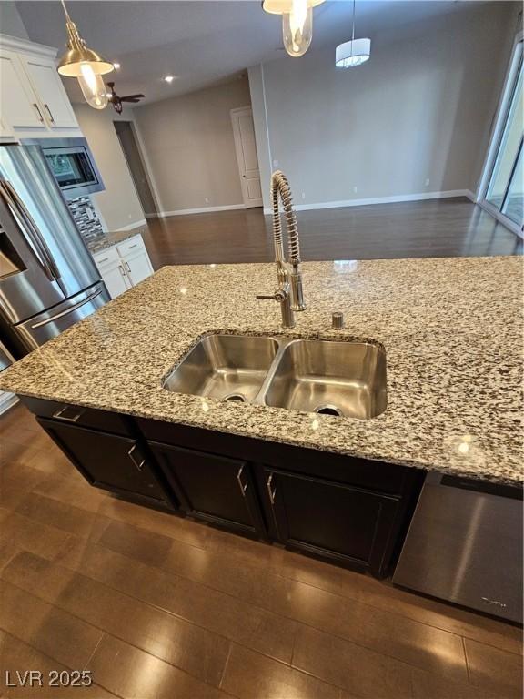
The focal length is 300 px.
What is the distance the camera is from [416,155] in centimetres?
635

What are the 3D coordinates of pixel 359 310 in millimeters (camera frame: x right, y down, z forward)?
(399, -158, 1215)

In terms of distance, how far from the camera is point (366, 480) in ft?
2.67

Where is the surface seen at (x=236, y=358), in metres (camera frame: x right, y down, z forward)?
(-0.11, 0.04, 1.28)

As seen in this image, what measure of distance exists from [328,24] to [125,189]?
18.9 feet

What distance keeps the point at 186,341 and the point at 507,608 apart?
56.5 inches

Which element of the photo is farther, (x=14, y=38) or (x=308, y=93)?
(x=308, y=93)

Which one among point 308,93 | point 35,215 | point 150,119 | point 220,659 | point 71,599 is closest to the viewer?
point 220,659

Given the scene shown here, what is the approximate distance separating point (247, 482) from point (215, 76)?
818cm

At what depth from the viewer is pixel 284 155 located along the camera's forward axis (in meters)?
6.82

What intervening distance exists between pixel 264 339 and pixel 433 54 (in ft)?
25.0

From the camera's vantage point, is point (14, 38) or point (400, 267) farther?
point (14, 38)

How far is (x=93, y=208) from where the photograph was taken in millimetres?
3619

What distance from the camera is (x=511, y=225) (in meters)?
4.52

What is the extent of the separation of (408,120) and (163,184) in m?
6.63

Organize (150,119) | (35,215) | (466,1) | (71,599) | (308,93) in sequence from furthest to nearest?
(150,119)
(308,93)
(466,1)
(35,215)
(71,599)

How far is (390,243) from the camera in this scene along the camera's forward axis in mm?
4559

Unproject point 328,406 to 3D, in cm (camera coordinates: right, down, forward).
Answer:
(26, 22, 114)

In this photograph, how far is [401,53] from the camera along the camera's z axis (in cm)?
560

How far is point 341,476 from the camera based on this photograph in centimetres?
84

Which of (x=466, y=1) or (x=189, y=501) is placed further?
(x=466, y=1)

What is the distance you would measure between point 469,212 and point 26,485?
7276 mm

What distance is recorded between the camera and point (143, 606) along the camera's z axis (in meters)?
1.24
